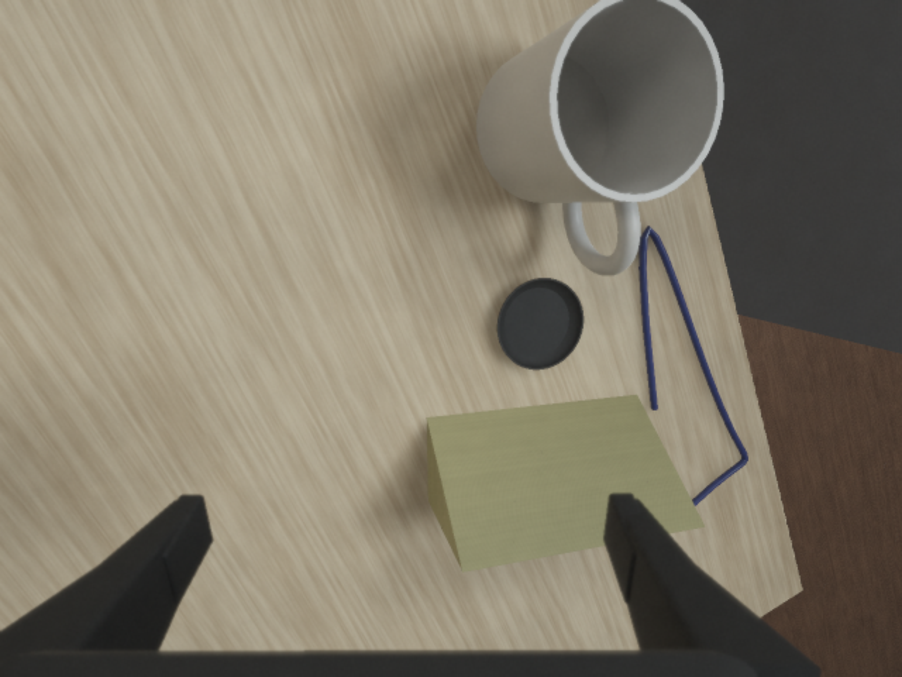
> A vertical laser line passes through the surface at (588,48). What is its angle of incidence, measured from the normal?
approximately 90°
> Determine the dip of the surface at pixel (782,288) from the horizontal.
approximately 90°
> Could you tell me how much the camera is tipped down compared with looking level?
approximately 69°
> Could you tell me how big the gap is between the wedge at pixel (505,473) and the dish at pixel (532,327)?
approximately 1.0 inches
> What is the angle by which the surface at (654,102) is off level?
approximately 90°
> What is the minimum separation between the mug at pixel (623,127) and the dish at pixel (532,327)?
approximately 0.9 inches
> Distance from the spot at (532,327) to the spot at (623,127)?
approximately 4.7 inches
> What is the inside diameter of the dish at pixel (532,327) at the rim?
approximately 2.0 inches
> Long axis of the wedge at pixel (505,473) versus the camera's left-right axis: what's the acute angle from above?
approximately 0°
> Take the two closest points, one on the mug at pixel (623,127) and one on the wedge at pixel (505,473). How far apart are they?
approximately 3.7 inches
